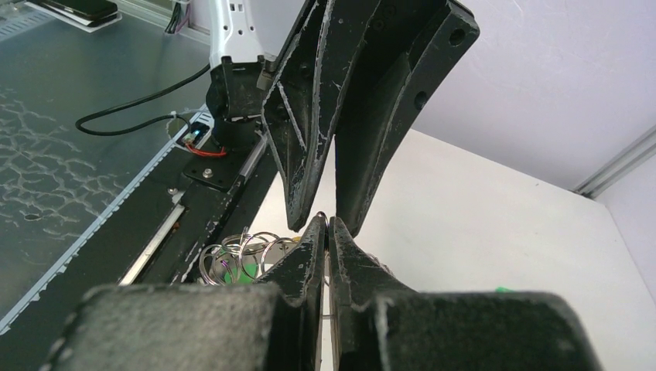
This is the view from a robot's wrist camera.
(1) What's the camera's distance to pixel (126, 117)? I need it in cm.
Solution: 51.2 centimetres from the camera.
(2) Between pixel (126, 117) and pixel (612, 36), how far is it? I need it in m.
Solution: They're about 0.837 metres apart.
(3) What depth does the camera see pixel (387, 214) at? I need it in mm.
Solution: It's roughly 540 millimetres from the lens.
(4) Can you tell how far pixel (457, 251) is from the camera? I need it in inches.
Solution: 20.9 inches, roughly.
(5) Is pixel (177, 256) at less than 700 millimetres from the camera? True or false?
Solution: true
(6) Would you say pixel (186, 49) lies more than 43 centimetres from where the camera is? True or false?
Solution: true
